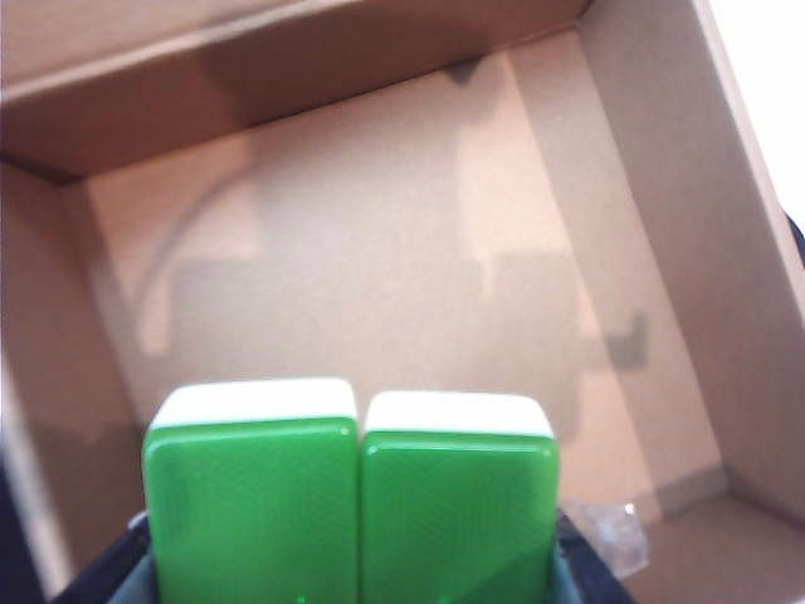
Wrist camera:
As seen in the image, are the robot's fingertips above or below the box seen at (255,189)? below
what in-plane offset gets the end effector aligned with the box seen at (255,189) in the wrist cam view left: 46 millimeters, up: 19 millimeters
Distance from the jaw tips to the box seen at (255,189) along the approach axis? around 125 millimeters
